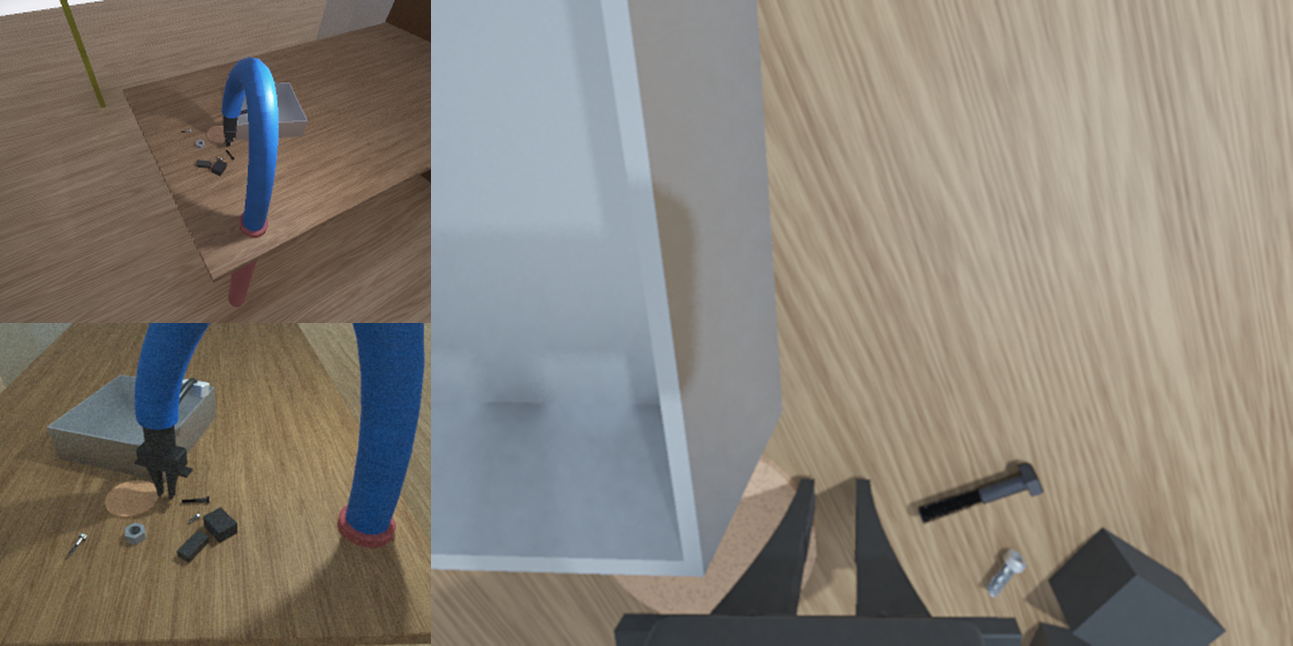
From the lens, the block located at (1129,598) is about sixteen centimetres away.
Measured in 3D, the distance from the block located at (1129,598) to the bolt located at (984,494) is seven centimetres.
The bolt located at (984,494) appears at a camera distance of seventeen centimetres.
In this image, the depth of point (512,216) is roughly fifteen centimetres.
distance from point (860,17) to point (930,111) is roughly four centimetres
